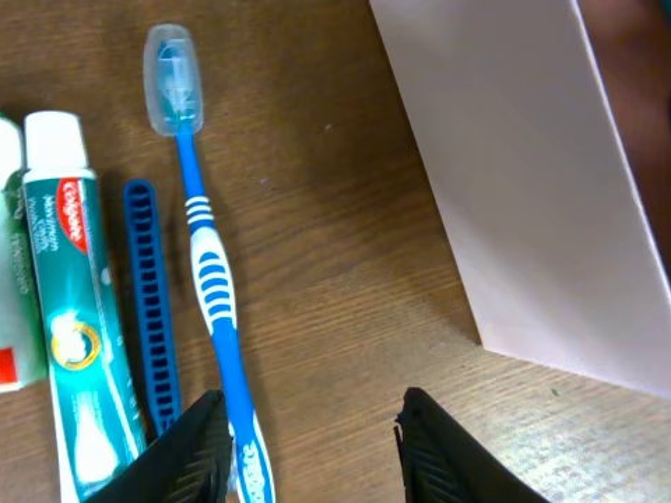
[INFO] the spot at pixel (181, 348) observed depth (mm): 171
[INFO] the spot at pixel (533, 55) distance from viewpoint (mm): 123
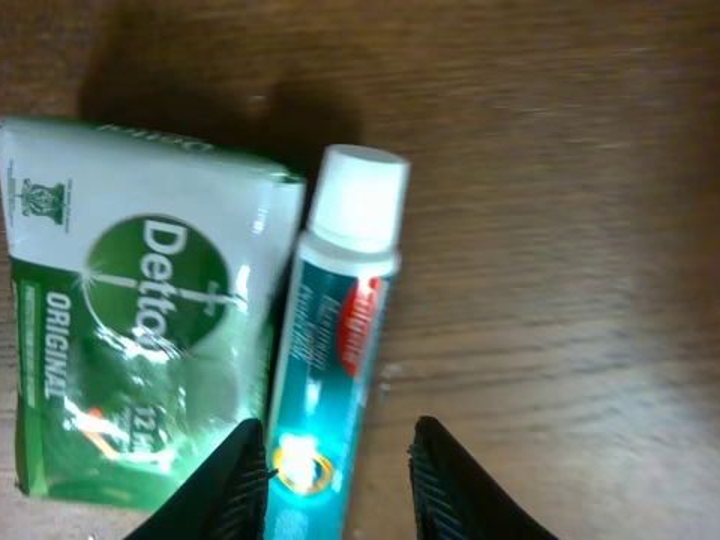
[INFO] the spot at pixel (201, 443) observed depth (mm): 101
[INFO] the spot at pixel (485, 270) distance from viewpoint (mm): 122
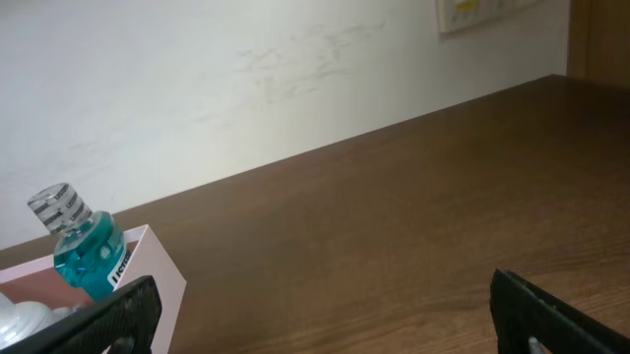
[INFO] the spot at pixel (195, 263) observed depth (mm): 419
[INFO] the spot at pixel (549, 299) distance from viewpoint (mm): 70
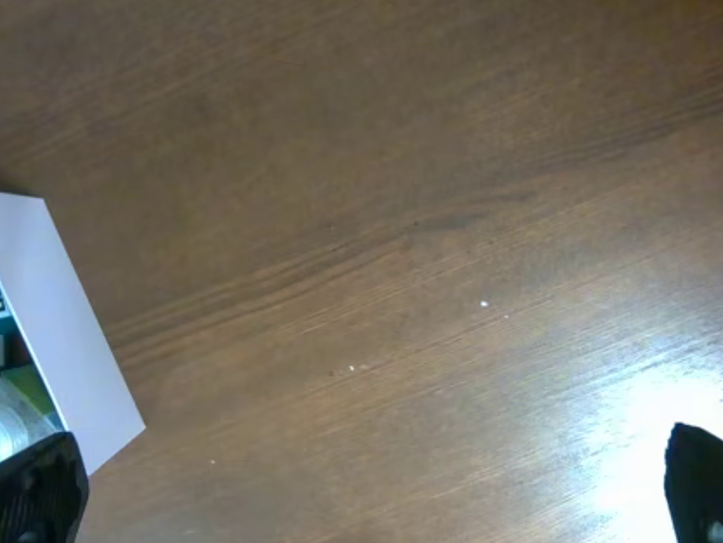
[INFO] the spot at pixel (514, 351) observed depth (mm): 421
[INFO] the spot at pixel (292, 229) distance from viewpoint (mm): 418
